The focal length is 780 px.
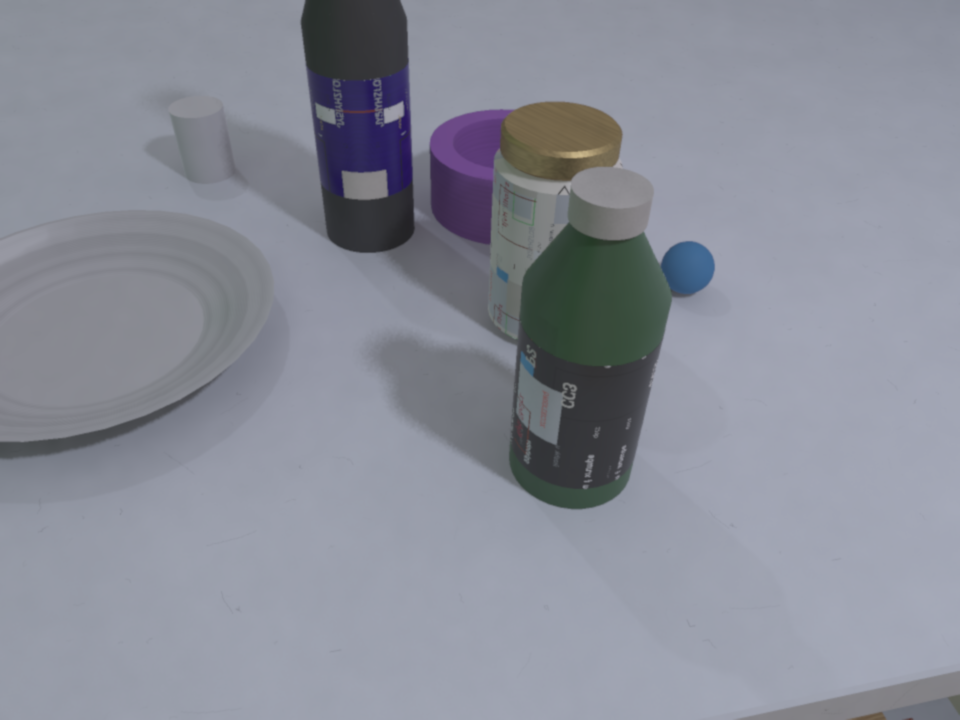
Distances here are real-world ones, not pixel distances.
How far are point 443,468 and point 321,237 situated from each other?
218 mm

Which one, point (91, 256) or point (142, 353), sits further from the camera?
point (91, 256)

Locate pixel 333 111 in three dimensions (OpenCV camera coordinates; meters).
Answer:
(-0.084, -0.143, 0.447)

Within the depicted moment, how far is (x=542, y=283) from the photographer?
0.30 m

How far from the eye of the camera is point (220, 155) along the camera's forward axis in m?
0.56

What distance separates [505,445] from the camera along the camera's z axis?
38.7 cm

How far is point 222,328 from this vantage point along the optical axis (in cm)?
43.4

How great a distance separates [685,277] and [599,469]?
17.2 centimetres

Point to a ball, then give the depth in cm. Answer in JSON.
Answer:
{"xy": [688, 267], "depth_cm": 46.2}

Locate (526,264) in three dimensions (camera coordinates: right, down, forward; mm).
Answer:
(24, -50, 404)

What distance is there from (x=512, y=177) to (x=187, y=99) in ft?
1.00

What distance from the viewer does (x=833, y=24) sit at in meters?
0.87

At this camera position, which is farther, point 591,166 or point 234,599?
point 591,166

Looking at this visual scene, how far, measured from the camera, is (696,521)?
0.35 metres

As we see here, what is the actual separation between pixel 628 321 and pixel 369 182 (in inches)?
9.54

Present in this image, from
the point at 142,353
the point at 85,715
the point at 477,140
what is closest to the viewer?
the point at 85,715

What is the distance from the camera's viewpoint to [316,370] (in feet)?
1.39

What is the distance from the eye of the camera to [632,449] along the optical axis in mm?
348
